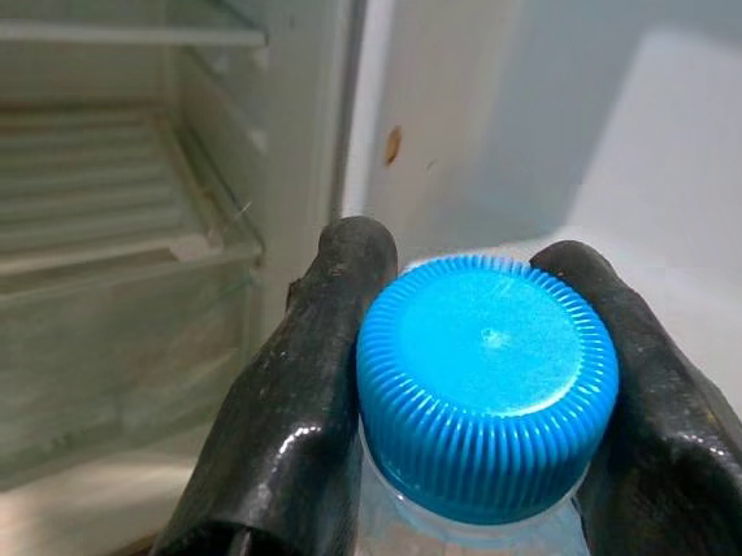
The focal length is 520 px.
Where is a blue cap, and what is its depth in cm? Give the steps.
Position in the image: (489, 377)
Edges: (487, 257), (487, 525)
Size in pixels = 525 - 257 = 268 px
Real size ≈ 3.4 cm
Depth = focal length * real size / size in pixels = 520 * 3.4 / 268 = 6.6 cm
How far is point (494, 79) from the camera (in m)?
0.229
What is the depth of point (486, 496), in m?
0.060
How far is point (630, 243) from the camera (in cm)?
23.7
